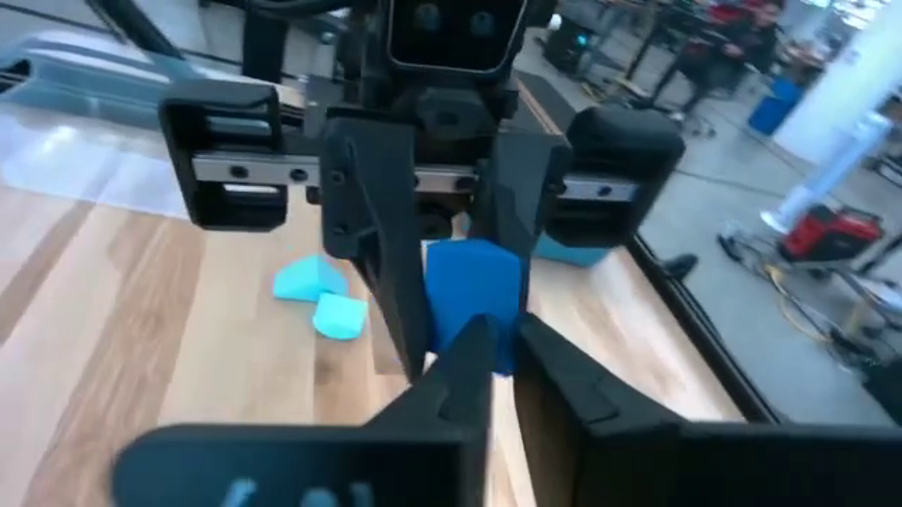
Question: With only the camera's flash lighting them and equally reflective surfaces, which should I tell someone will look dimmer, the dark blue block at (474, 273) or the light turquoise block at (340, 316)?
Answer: the light turquoise block

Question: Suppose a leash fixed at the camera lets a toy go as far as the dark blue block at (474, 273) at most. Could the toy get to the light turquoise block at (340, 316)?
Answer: no

